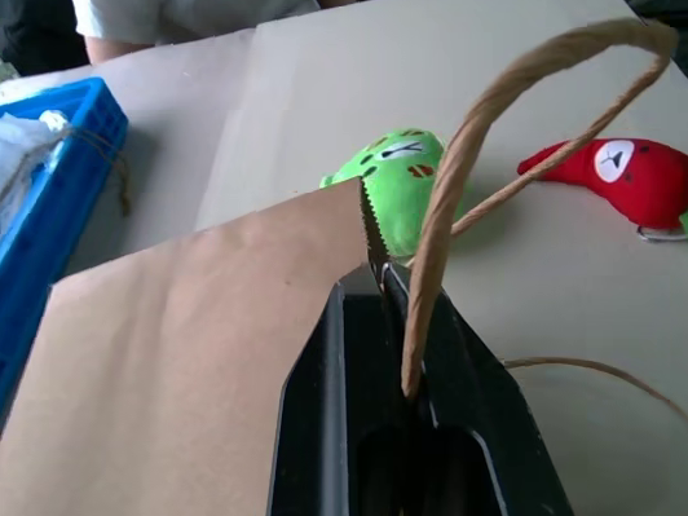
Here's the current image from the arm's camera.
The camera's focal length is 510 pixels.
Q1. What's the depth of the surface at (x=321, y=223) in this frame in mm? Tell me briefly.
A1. About 158 millimeters from the camera.

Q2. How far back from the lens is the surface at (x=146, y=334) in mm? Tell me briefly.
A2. About 164 millimeters from the camera.

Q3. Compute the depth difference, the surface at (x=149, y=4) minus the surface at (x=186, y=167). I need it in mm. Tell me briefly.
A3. The surface at (x=149, y=4) is farther by 278 millimeters.

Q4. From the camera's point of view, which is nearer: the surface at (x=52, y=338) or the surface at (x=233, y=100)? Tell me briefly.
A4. The surface at (x=52, y=338), I think.

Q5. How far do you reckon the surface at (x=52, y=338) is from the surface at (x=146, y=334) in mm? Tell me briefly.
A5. Roughly 44 millimeters in a straight line.

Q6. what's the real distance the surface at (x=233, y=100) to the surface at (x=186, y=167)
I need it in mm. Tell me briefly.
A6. I get 107 millimeters.

